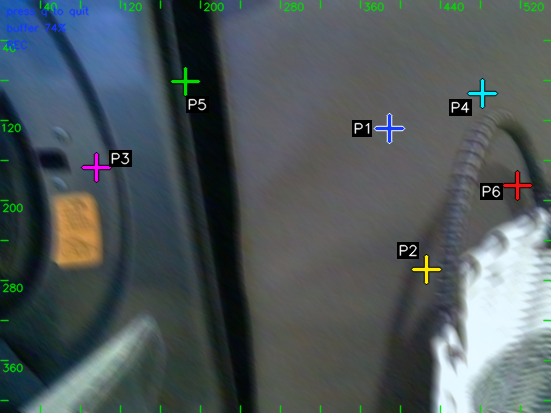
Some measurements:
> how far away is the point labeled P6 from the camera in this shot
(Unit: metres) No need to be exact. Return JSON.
{"result_m": 0.33}
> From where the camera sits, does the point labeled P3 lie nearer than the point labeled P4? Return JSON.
{"result": false}
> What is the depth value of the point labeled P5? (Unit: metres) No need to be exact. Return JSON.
{"result_m": 0.33}
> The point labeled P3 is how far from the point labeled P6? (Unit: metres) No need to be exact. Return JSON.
{"result_m": 0.29}
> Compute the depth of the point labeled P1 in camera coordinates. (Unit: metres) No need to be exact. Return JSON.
{"result_m": 0.32}
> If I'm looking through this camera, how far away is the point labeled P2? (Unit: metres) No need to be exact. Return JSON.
{"result_m": 0.37}
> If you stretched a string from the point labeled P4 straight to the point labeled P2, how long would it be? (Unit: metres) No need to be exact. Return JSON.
{"result_m": 0.14}
